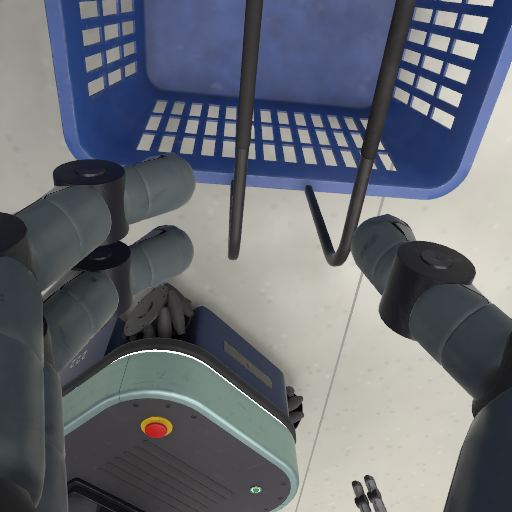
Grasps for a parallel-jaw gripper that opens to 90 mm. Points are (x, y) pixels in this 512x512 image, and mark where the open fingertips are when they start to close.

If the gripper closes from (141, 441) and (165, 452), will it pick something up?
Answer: No

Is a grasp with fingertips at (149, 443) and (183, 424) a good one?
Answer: No

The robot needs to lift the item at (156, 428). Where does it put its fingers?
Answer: [[134, 415], [176, 436]]

